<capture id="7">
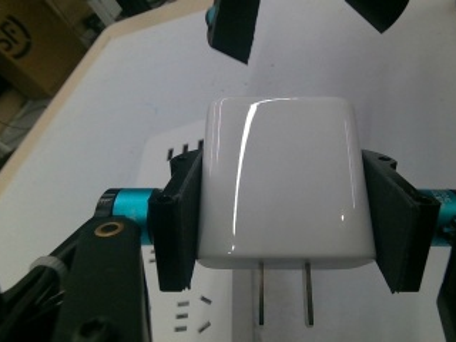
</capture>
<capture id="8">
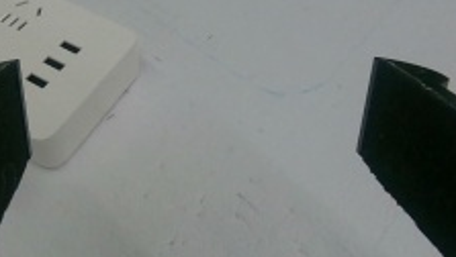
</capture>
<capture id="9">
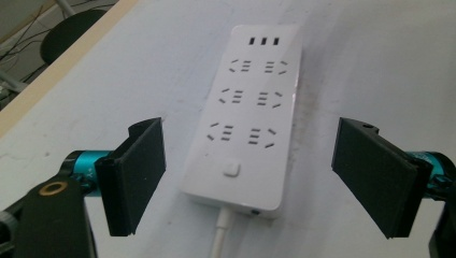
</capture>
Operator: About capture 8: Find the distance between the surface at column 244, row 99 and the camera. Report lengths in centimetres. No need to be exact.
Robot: 27 cm
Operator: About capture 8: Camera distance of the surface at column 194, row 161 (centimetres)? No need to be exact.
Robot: 24 cm
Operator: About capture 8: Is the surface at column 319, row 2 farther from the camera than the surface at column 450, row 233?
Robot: Yes
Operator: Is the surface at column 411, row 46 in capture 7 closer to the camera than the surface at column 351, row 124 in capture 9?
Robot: No
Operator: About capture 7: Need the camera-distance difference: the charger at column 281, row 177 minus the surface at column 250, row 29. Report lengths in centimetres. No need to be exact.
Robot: -7 cm
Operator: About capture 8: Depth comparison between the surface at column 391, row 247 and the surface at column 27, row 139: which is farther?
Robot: The surface at column 391, row 247
